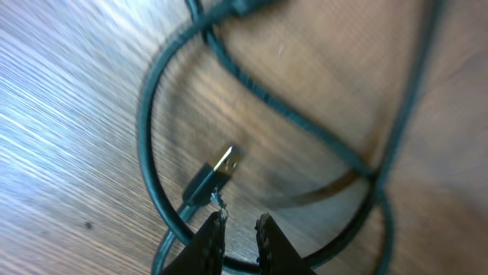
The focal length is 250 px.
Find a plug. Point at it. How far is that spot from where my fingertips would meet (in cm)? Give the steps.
Where the fingertips would meet: at (242, 225), depth ≈ 9.5 cm
Plug: at (212, 176), depth ≈ 11.6 cm
Forward = object depth - fingertip depth = 11.6 - 9.5 = 2.1 cm
Right of the fingertips ≈ -1.4 cm
Down from the fingertips ≈ -1.6 cm
Distance = √(forward² + right² + down²) = √(2.1² + (-1.4)² + (-1.6)²) = 3.0 cm
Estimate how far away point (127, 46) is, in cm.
10.0
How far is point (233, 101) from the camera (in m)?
0.109
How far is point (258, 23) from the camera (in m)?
0.101
